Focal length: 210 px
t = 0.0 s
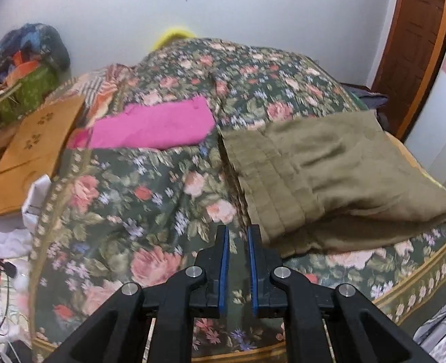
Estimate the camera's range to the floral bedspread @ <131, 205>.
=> roughly 252mm
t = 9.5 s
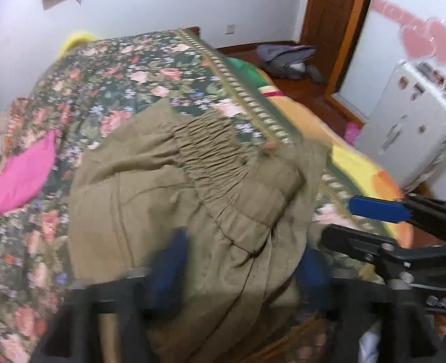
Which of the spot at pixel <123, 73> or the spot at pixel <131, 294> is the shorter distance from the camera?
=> the spot at pixel <131, 294>
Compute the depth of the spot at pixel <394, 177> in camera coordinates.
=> roughly 680mm
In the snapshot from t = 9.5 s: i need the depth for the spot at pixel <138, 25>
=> roughly 1114mm
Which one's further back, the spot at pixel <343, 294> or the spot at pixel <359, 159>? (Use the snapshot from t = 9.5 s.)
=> the spot at pixel <359, 159>
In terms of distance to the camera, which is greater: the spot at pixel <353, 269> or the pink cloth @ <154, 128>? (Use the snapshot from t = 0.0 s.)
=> the pink cloth @ <154, 128>
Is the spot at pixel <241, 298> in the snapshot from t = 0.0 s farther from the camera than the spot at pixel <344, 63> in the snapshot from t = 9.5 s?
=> no
